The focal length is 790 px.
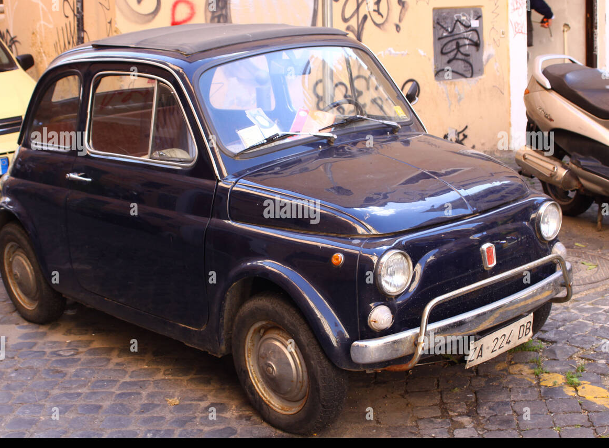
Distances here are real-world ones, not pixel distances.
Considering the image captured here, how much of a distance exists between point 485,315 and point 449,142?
51.1 inches

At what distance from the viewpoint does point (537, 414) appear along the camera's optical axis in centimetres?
391

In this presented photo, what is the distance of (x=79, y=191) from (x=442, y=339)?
2399 millimetres

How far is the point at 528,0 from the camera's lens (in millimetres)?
11086

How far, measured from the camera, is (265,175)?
3.92 metres

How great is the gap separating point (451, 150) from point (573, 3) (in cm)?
844

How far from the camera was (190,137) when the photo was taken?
4.13 metres

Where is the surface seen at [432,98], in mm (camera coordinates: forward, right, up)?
(10316, 1670, 1629)

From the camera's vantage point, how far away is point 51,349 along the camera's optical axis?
504 cm

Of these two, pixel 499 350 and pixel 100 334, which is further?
pixel 100 334

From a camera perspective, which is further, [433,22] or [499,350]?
[433,22]

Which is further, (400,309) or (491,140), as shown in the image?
(491,140)

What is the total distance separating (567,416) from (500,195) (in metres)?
1.13

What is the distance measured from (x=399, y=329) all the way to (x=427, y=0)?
24.6ft

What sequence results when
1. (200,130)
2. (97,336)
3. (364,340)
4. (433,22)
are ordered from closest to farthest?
(364,340) < (200,130) < (97,336) < (433,22)

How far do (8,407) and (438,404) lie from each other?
2315mm

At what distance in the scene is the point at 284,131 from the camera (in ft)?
13.9

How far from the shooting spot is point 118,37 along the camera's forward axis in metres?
4.97

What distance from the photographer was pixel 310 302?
137 inches

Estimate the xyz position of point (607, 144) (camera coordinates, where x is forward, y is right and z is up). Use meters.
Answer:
(6.53, 2.49, 0.65)

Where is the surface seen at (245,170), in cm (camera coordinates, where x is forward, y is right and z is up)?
(401, -30, 27)

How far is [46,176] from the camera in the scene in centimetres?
499

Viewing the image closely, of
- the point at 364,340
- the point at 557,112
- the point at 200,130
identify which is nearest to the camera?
the point at 364,340
